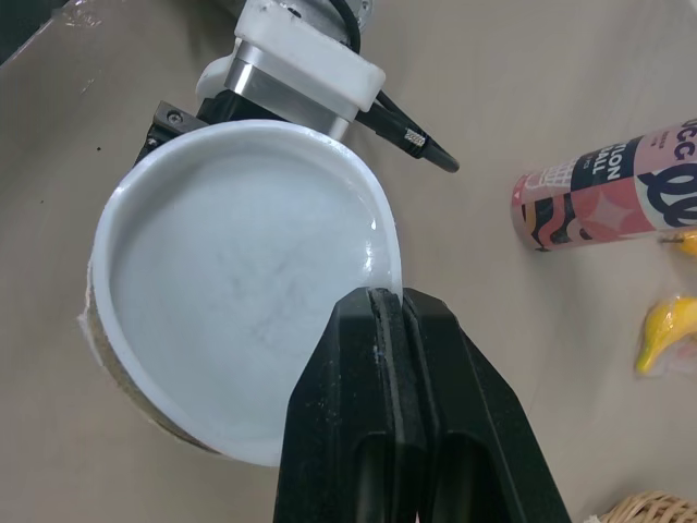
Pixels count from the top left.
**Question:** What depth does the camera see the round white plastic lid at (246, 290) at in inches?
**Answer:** Approximately 4.1 inches.

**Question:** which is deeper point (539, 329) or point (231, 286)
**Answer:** Point (539, 329), I'd say.

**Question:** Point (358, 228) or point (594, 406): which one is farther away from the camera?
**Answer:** I'd go with point (594, 406).

